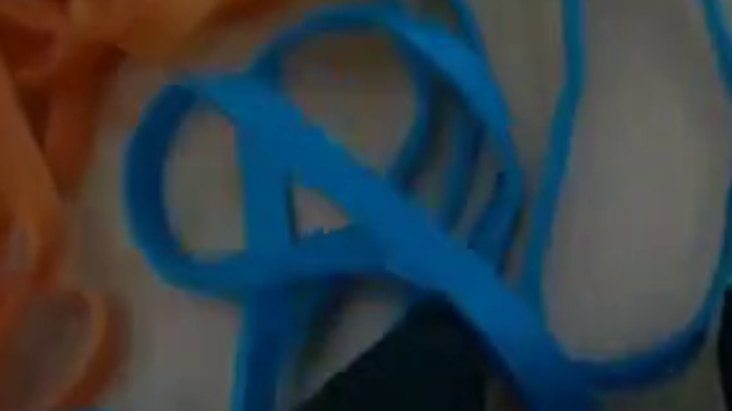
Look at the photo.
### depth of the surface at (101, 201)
130 millimeters

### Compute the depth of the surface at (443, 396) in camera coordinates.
78 millimeters

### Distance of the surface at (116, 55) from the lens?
135 millimeters

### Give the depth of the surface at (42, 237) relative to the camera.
120 millimeters

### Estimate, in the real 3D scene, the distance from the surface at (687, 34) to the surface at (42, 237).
94 millimeters

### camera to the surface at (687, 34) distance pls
117 millimeters

